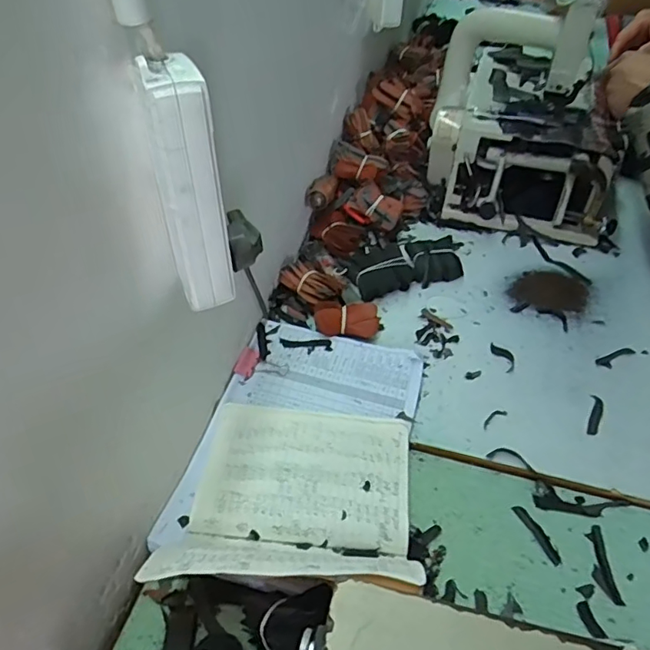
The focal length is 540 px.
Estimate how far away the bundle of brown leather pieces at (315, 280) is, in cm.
71.3
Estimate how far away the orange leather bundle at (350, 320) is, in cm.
68.7
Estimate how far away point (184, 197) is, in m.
0.340
